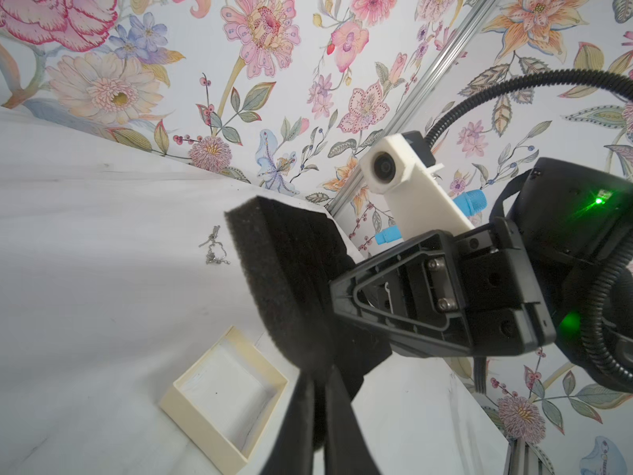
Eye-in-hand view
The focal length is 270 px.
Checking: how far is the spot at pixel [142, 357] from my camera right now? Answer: Around 250mm.
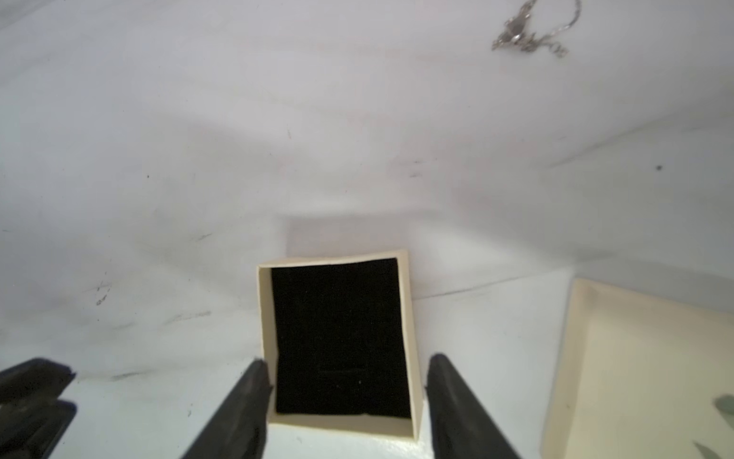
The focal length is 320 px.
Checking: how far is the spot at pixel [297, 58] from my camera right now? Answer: Around 215mm.
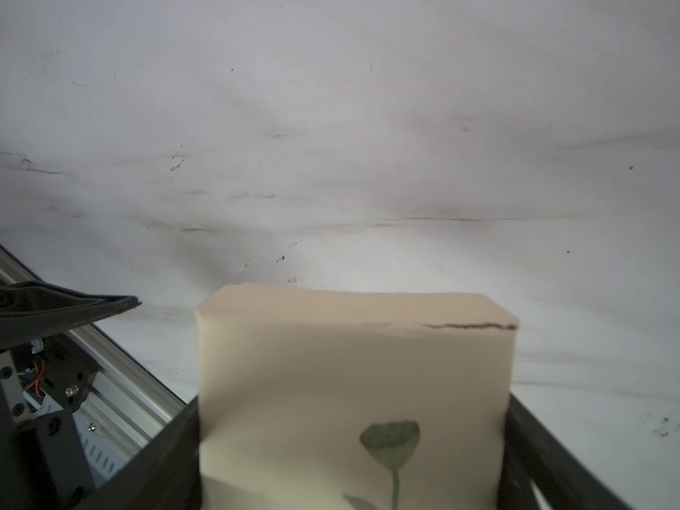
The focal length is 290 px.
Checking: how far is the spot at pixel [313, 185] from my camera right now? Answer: Around 256mm.
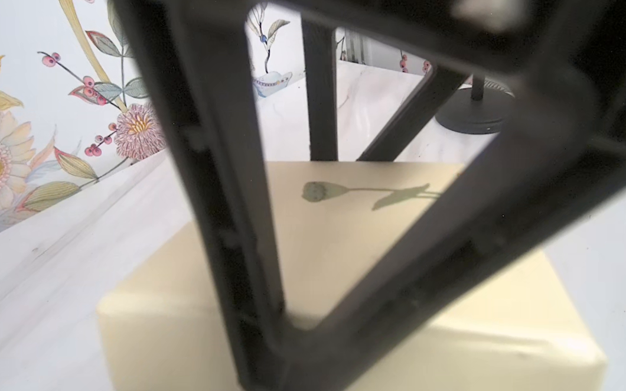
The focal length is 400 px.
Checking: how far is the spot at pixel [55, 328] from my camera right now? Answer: Around 366mm.
